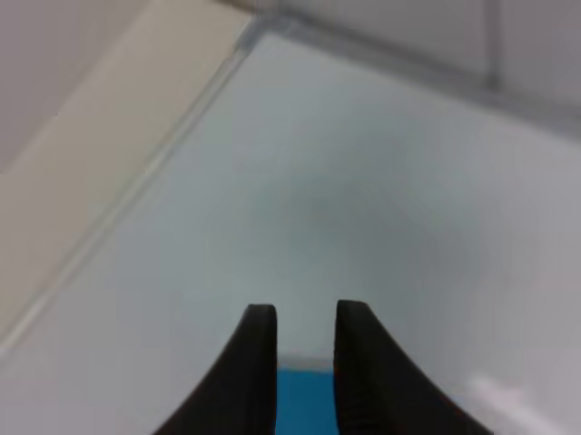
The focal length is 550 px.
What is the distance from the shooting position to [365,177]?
17.31 inches

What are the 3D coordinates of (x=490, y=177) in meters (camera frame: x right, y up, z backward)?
(0.144, 0.030, -0.403)

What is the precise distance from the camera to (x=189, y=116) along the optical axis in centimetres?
53.8

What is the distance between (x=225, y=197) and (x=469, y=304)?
222mm

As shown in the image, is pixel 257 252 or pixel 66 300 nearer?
pixel 257 252

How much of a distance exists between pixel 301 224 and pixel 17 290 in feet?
0.875

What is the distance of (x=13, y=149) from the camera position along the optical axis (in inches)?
21.41

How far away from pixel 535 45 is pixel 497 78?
44 millimetres

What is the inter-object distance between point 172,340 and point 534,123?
319 mm

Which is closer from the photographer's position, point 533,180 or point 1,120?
point 533,180

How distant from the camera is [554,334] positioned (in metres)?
0.344

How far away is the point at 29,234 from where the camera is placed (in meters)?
0.521

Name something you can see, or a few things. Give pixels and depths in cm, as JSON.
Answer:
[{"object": "eraser", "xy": [305, 402], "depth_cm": 37.4}]

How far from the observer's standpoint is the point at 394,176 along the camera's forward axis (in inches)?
16.95

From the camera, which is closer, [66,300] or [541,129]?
[541,129]

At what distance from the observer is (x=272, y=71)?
0.530m

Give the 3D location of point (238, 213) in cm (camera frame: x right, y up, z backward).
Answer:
(-4.6, 0.4, -46.8)

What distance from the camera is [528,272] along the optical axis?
1.199ft
